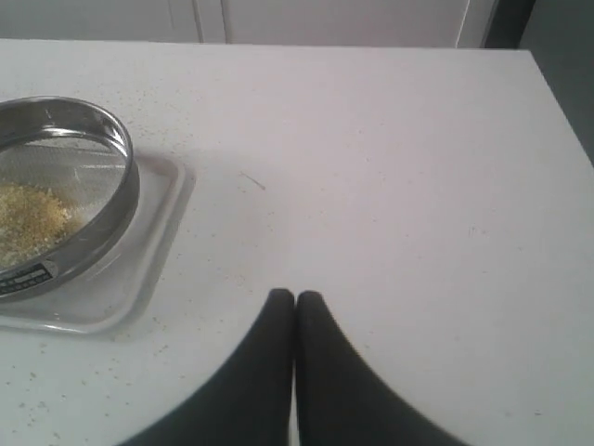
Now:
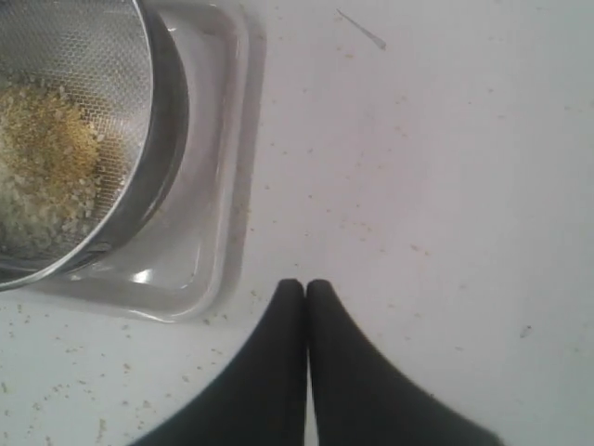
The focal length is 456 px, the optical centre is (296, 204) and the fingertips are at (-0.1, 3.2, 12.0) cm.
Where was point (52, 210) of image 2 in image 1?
[15, 256]
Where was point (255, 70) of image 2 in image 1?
[186, 193]
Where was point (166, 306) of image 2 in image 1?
[85, 320]
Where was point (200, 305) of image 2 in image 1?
[113, 318]
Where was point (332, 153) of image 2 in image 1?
[228, 235]
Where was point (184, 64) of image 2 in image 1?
[140, 183]
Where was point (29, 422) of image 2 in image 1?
out of view
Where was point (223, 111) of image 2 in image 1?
[159, 211]
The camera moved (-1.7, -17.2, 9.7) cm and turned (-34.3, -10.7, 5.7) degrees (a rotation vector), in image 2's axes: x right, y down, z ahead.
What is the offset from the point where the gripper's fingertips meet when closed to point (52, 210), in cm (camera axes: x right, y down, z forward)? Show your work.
In image 1: (15, 256)
Lens distortion: small
Corrected for the turn = (15, 256) rotated by (34.3, 10.7, -5.7) degrees = (95, -2)
Shift in y = -2 - 210 = -212 px
Pixels from centre = -2 - 204 = -206 px
Depth = (focal length * move down - pixels from centre * move ahead) / shift = (456 * (-17.2) - (-206) * 9.7) / (-212) = (-7843.2 - (-1998.2)) / (-212) = -5845 / (-212) = 27.6 cm
Right of the camera ~ -14.6 cm
Down from the camera ~ 0.4 cm
Offset = (right, down, depth) - fingertips = (-14.6, 0.4, 27.6) - (-0.1, 3.2, 12.0) = (-14.5, -2.8, 15.6) cm
Between the fingers? no
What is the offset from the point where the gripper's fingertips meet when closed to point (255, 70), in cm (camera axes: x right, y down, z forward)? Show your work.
In image 1: (186, 193)
Lens distortion: small
Corrected for the turn = (186, 193) rotated by (34.3, 10.7, -5.7) degrees = (245, -108)
Shift in y = -108 - 70 = -178 px
Pixels from centre = -108 - 204 = -312 px
Depth = (focal length * move down - pixels from centre * move ahead) / shift = (456 * (-17.2) - (-312) * 9.7) / (-178) = (-7843.2 - (-3026.4)) / (-178) = -4816.8 / (-178) = 27.1 cm
Right of the camera = (x - centre x) * depth / focal length = (255 - 296) * 27.1 / 456 = -2.4 cm
Down from the camera = (y - centre y) * depth / focal length = (70 - 204) * 27.1 / 456 = -8.0 cm
Offset = (right, down, depth) - fingertips = (-2.4, -8.0, 27.1) - (-0.1, 3.2, 12.0) = (-2.3, -11.2, 15.1) cm
Between the fingers? no
